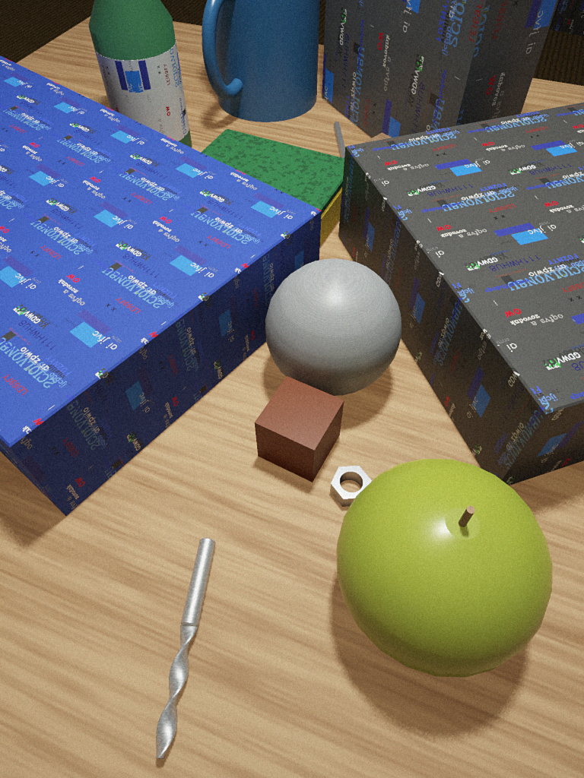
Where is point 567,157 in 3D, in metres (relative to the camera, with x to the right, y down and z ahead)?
(0.154, -0.130, 0.302)

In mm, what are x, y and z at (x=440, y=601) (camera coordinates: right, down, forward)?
(44, 63, 161)

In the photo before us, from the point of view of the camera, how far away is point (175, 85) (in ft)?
1.251

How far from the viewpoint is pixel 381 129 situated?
422 mm

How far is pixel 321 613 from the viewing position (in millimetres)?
218

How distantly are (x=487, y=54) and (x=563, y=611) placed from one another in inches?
12.18

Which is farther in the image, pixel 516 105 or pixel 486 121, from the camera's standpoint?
pixel 516 105

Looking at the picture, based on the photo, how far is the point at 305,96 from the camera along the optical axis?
0.452 meters

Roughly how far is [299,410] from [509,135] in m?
0.215

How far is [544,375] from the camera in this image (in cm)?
20.9

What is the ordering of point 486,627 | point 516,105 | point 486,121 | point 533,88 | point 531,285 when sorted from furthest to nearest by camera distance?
point 533,88
point 516,105
point 486,121
point 531,285
point 486,627

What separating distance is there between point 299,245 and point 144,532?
15.9 centimetres

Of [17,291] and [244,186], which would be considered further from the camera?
[244,186]

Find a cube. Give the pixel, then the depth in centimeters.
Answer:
[299, 428], 23.6 centimeters

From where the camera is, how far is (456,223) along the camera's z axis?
0.267 meters

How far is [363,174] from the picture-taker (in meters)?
0.298

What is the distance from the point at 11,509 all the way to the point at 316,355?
6.11 inches

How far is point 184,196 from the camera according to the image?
285 millimetres
